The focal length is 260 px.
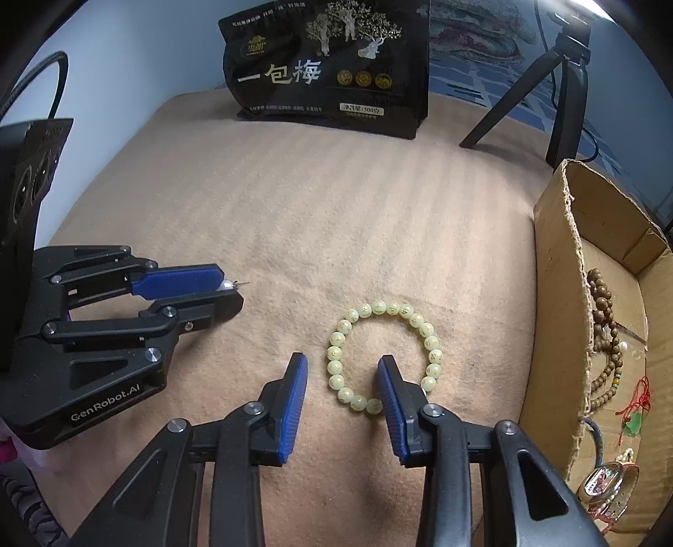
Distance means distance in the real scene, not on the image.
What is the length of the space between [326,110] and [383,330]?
23.5 centimetres

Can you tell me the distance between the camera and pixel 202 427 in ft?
0.21

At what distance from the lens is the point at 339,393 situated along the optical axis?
0.12 metres

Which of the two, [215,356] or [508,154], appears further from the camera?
[508,154]

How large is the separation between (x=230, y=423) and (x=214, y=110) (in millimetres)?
438

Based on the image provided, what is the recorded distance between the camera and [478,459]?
0.06 metres

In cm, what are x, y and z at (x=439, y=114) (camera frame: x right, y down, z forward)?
(12.4, -21.8, 24.5)

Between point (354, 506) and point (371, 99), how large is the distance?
0.31m

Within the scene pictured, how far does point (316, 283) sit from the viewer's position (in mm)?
152

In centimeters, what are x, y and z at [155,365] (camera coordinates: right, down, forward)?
(-7.0, 2.8, 7.7)

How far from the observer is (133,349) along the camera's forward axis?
0.250 ft

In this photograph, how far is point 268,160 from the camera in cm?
21.5

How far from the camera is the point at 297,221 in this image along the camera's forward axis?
0.18 meters

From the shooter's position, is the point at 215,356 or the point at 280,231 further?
the point at 280,231

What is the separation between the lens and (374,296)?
0.479 ft

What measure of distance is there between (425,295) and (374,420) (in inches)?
2.95

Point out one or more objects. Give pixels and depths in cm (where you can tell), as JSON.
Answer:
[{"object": "pale green bead bracelet", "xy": [375, 406]}, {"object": "brown bead strand", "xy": [606, 328]}, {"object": "watch", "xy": [602, 484]}, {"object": "cardboard box", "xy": [559, 294], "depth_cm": 9.8}]

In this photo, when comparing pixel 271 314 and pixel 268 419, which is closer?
pixel 268 419
